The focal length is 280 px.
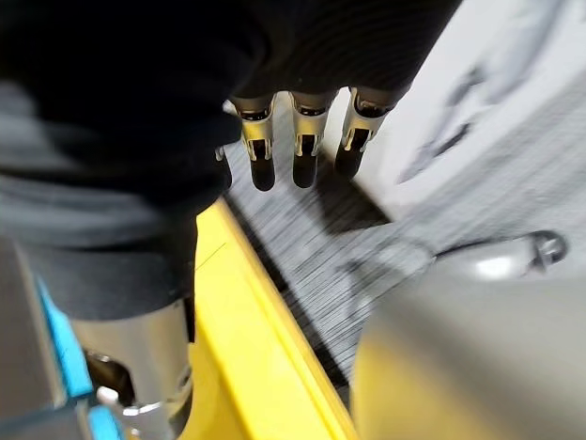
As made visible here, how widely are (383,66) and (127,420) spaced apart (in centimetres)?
11.3

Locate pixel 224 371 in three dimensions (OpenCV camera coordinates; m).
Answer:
(-0.111, 0.247, 0.444)

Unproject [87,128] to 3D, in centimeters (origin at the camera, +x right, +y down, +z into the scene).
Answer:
(-3.1, -1.4, 4.3)

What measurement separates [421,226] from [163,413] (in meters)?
0.529

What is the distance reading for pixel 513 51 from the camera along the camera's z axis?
0.983ft

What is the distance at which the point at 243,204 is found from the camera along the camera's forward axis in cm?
73.5

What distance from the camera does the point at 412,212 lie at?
53.5cm

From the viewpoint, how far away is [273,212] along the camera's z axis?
2.268 ft

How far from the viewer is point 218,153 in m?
0.079

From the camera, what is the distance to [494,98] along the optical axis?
1.218 feet

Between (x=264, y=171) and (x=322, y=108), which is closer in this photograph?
(x=322, y=108)

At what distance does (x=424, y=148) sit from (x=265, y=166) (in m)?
0.287

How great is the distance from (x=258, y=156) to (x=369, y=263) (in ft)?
1.541

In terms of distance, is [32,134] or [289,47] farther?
[289,47]

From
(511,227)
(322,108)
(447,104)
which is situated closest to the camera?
(322,108)

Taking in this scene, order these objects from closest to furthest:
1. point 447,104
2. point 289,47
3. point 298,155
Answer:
1. point 289,47
2. point 298,155
3. point 447,104

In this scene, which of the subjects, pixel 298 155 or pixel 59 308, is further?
pixel 298 155

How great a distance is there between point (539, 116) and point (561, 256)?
0.224m

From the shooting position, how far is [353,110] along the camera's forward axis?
118mm

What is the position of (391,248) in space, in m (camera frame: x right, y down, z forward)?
(0.190, 0.057, 0.549)

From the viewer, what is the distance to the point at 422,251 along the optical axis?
517mm

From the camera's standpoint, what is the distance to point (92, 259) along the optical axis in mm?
52

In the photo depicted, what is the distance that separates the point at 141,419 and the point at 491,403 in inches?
7.28
